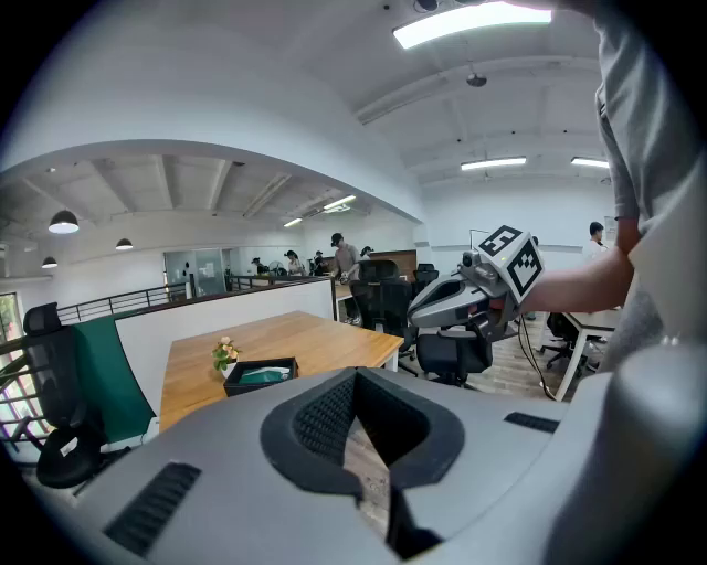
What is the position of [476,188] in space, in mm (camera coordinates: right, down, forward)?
(2975, -2262, 3129)

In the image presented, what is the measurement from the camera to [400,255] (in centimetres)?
453.8

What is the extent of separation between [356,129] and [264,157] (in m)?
1.709

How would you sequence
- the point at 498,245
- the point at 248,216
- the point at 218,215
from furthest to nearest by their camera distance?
the point at 248,216 > the point at 218,215 > the point at 498,245

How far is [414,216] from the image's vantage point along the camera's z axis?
351.0 centimetres

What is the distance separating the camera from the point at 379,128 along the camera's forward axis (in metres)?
2.227

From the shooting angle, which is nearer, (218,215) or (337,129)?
(337,129)

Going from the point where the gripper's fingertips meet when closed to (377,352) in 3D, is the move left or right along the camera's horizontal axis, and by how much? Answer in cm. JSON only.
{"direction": "right", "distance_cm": 10.3}

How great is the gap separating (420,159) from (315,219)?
4093 mm

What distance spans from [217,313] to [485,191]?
515.2 centimetres

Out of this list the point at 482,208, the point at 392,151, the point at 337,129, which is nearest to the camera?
the point at 337,129

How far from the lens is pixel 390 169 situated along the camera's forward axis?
273.2 cm

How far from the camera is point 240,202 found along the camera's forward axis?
4555mm

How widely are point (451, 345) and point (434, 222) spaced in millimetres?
3686

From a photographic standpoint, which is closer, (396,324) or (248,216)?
(396,324)

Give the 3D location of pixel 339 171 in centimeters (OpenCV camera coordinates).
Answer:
(-15.6, -137.2, 183.4)

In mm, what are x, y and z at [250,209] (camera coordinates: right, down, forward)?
(-3469, -2497, 4888)

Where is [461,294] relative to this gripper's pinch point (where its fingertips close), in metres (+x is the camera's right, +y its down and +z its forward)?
(0.140, -0.037, 0.093)

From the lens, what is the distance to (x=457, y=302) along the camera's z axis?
0.636 ft

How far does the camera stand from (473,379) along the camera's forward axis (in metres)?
1.287

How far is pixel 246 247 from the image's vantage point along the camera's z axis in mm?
5303

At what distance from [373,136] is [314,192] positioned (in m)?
2.716

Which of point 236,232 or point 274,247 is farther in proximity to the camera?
point 274,247

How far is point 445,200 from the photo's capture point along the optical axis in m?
3.616

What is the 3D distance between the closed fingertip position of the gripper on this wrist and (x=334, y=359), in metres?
0.628

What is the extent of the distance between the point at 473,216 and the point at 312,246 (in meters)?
5.096

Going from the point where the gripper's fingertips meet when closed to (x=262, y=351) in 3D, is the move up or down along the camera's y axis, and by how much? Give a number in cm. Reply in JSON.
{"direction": "down", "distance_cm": 28.7}
